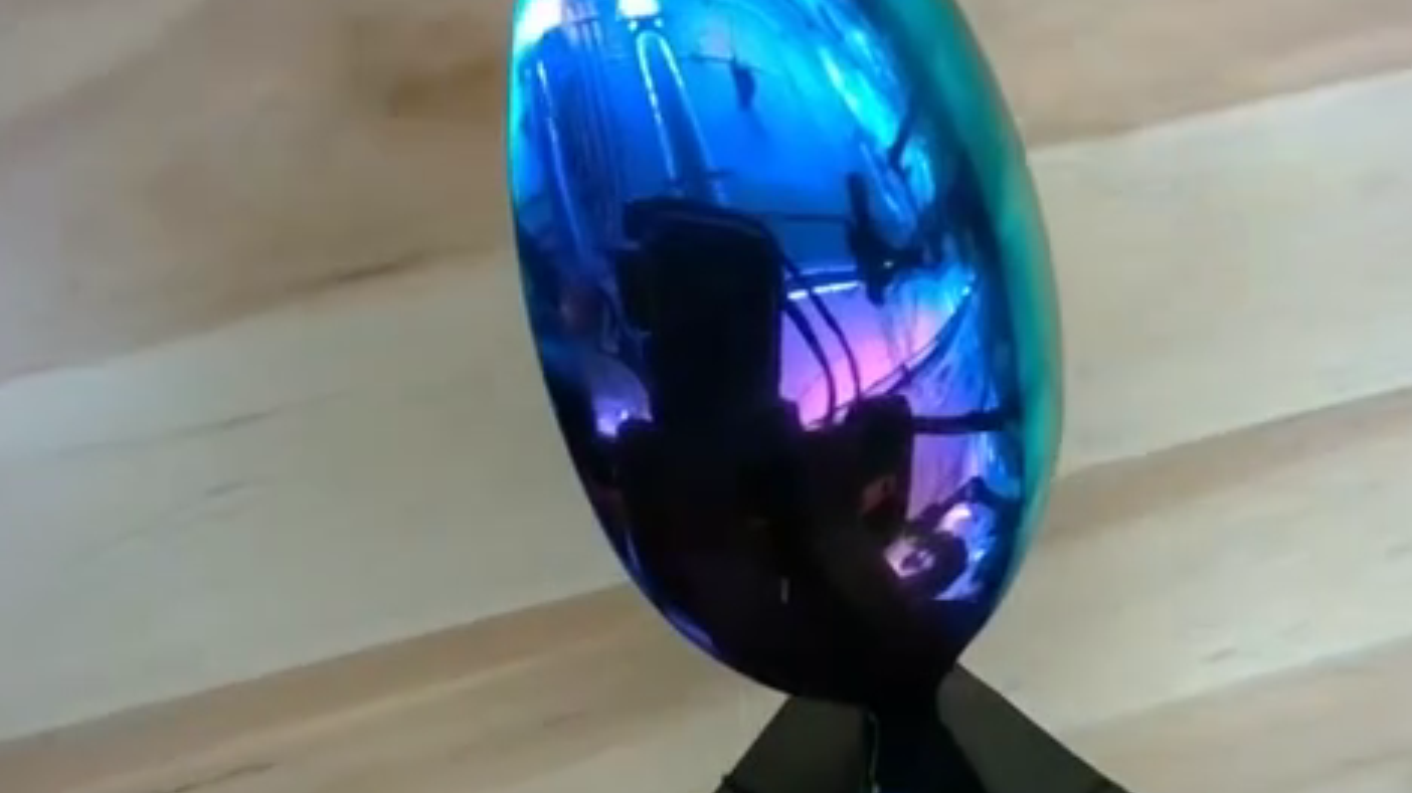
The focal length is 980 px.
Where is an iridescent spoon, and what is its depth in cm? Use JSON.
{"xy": [779, 239], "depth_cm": 7.3}
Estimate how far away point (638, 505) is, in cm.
8.0
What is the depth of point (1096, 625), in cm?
14.7
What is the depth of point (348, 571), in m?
0.12
